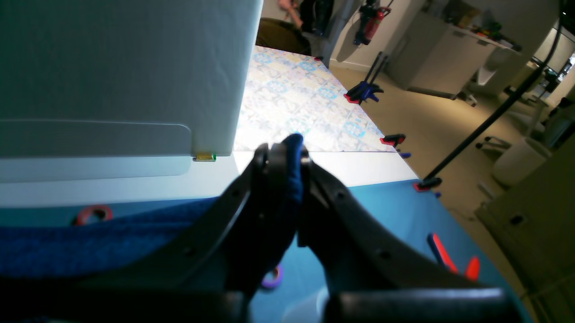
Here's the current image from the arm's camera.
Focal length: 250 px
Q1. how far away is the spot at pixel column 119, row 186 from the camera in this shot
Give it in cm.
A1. 48.4 centimetres

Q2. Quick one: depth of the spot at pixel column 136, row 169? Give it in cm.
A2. 52.1 centimetres

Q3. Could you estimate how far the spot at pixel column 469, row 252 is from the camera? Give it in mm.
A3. 649 millimetres

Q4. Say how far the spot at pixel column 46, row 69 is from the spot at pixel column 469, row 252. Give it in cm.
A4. 97.5 centimetres

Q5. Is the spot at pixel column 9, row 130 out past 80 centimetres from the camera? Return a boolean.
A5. False

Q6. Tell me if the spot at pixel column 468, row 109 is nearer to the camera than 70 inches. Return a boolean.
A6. False

